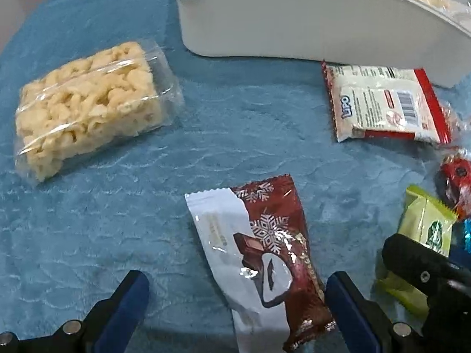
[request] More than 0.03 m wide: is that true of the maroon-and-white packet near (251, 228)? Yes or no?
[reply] yes
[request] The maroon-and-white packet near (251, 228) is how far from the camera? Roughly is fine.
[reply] 0.12 m
